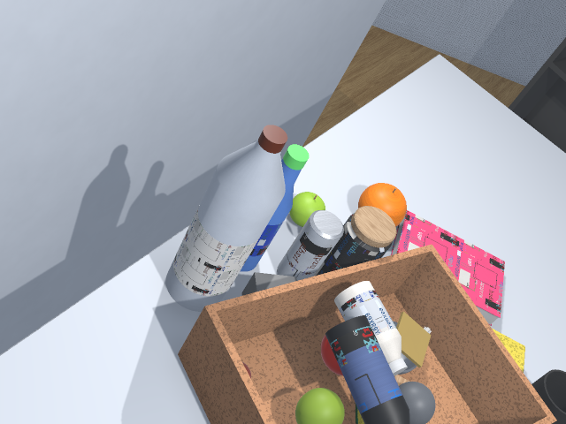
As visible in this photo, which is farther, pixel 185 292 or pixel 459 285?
pixel 459 285

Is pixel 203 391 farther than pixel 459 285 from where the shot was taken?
No

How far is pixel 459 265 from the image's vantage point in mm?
1236

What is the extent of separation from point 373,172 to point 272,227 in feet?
1.32

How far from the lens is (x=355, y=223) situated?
3.375 feet

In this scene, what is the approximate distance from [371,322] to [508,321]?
0.40m

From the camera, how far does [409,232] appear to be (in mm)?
1241

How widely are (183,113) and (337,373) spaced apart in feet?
1.81

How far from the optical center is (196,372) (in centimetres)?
91.4

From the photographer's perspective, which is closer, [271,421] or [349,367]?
[271,421]

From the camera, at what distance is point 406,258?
105.9 centimetres

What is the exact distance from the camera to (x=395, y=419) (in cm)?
85.5

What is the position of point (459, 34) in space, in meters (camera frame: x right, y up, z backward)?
(0.813, 0.822, -3.332)

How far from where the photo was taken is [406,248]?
3.976 ft

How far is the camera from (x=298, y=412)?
2.926ft

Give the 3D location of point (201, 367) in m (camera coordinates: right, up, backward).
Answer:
(-0.102, -0.195, -0.902)

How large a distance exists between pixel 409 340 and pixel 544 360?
31.2 cm
